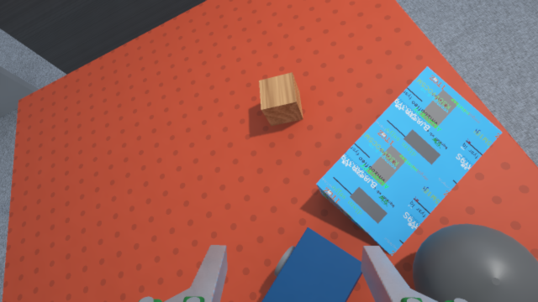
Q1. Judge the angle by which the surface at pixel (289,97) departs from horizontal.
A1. About 0 deg

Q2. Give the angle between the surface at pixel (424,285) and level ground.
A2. About 67 deg

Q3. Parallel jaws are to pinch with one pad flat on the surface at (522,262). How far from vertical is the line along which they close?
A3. About 35 deg

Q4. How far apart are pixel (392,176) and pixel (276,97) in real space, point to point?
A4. About 11.8 centimeters

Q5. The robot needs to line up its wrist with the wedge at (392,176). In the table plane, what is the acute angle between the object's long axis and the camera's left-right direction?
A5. About 44 deg

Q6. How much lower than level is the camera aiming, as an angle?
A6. About 62 deg

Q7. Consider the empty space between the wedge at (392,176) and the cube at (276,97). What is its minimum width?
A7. About 6.3 centimeters

